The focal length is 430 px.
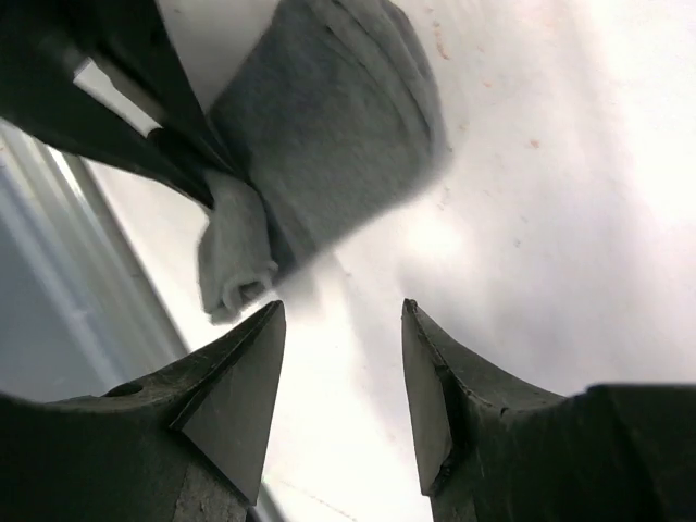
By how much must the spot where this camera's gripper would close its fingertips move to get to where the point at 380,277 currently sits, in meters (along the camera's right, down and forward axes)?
(0.017, -0.009, 0.057)

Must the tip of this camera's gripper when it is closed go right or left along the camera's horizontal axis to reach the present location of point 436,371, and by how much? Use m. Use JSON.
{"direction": "right", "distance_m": 0.022}

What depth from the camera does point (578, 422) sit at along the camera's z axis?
0.037 m

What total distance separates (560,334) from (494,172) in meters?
0.076

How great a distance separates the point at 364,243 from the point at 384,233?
11mm

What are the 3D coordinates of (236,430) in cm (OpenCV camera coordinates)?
(-2.6, 3.8, 9.4)

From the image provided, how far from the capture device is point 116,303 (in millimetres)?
291

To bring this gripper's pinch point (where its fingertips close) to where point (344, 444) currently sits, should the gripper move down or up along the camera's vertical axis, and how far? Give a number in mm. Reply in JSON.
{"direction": "down", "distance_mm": 94}

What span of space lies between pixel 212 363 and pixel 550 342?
5.90 inches

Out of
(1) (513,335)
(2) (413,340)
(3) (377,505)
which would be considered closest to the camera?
(2) (413,340)

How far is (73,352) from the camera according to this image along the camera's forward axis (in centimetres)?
33.0

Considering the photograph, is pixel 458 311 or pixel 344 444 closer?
pixel 458 311

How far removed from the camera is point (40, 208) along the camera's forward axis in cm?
28.2

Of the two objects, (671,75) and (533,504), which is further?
(671,75)

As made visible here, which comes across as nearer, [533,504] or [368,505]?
[533,504]

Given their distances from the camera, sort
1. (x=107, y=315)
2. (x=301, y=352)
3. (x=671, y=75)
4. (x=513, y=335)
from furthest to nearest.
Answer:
(x=107, y=315), (x=301, y=352), (x=513, y=335), (x=671, y=75)

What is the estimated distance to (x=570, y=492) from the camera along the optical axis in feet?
0.126

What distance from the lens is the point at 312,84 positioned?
180 millimetres

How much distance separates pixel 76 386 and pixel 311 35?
339 mm

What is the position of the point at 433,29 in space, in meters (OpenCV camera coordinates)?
(0.029, -0.085, 0.158)

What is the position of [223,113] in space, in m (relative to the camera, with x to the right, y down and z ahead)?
(-0.063, -0.069, 0.202)

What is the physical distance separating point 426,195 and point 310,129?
5.9 centimetres

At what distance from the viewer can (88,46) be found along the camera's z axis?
135 mm

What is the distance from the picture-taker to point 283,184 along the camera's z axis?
0.202m

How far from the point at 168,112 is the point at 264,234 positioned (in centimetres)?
6.3

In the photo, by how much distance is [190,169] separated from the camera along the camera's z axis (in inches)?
7.10

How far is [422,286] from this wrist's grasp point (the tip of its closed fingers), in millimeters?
62
